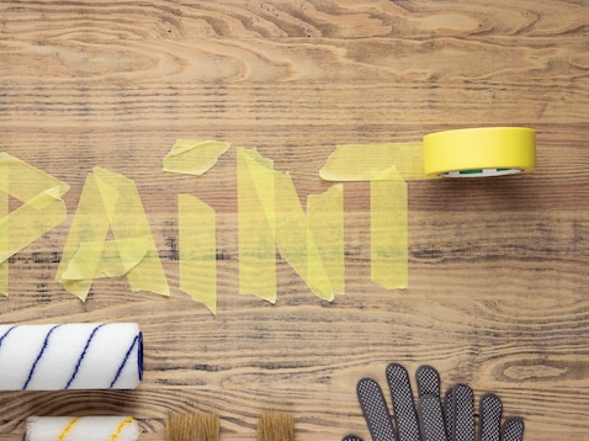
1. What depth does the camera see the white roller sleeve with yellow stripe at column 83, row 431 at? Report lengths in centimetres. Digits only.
117.2
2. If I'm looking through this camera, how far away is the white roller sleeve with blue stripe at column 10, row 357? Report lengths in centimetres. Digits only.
114.3
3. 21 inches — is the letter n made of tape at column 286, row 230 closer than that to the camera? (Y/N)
N
